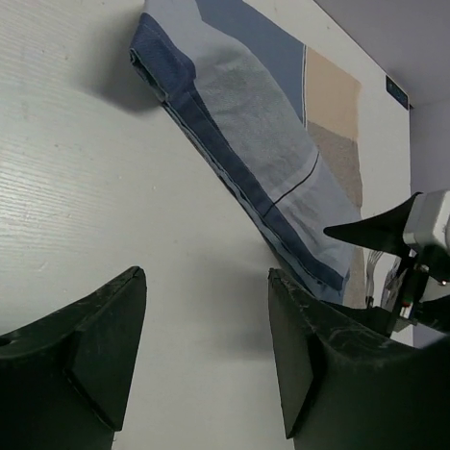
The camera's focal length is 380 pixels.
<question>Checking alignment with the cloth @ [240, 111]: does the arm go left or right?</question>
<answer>right</answer>
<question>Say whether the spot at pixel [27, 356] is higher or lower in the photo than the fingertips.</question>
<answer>lower</answer>
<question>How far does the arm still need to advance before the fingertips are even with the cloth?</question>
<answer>about 26.9 centimeters</answer>
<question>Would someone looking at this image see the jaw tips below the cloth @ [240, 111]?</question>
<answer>yes</answer>
